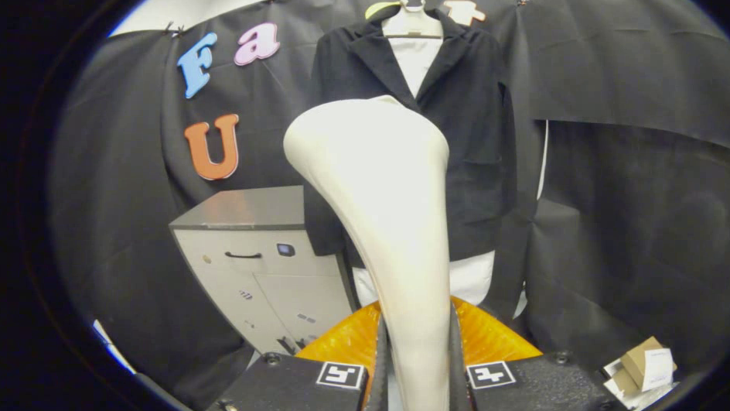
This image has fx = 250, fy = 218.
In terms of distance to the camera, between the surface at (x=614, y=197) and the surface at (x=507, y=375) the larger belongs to the surface at (x=614, y=197).
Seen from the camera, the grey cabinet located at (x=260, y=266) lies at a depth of 0.609 m.
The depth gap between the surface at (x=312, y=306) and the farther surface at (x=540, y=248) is 0.227 m.
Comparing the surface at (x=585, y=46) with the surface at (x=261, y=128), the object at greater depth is the surface at (x=261, y=128).
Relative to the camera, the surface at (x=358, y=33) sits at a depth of 0.305 m.
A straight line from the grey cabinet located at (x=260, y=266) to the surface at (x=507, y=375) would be 0.659 m long.
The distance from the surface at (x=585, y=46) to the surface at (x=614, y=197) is 0.566 m.
